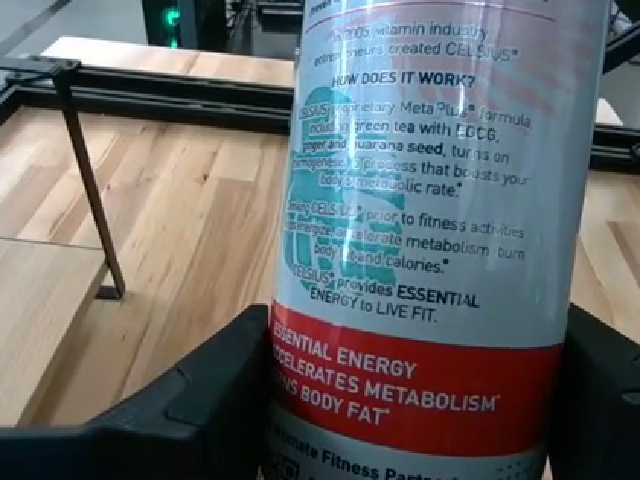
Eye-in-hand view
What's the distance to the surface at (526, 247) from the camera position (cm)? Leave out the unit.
7.1
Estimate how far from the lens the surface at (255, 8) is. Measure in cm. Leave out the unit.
239.3
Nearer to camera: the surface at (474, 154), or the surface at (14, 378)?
surface at (474, 154)
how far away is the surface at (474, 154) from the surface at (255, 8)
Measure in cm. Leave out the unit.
259.7
